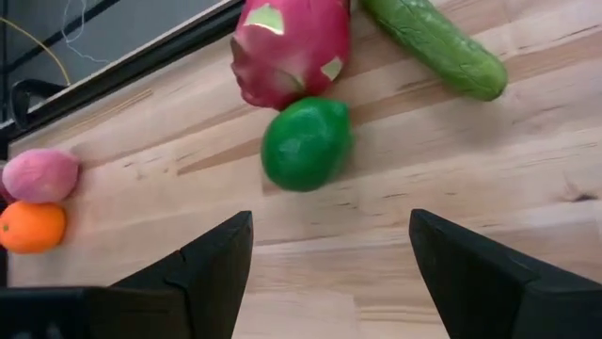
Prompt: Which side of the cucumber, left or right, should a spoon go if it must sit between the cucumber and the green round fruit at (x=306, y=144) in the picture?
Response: Left

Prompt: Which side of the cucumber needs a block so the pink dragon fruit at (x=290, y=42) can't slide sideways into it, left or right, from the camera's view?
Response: Left

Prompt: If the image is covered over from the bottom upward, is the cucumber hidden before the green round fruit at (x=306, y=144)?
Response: No

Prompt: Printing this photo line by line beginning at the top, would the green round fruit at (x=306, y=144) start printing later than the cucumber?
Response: Yes

